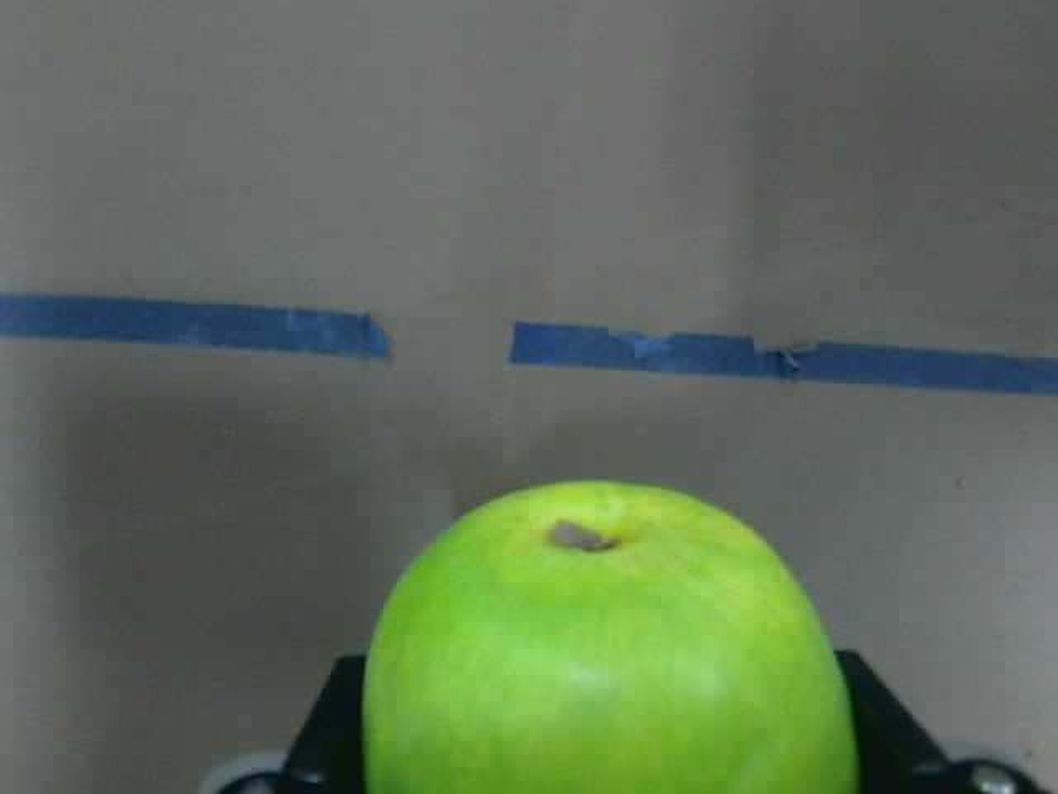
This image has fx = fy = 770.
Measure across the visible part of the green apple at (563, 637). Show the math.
Actual span ≈ 8.7 cm
Opposite edges: (374, 637), (825, 637)
Span in the image = 825 - 374 = 451 px
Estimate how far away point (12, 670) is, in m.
0.18
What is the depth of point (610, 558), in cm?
14.7
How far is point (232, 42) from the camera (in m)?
0.16
